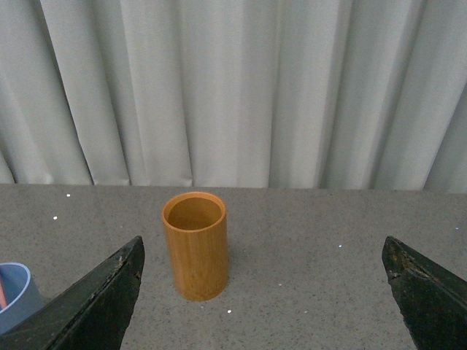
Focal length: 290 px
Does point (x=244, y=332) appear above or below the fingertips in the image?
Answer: below
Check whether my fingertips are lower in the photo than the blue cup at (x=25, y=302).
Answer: no
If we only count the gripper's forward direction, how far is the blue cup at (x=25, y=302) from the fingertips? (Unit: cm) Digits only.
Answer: 11.9
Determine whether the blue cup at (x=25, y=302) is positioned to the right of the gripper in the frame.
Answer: no
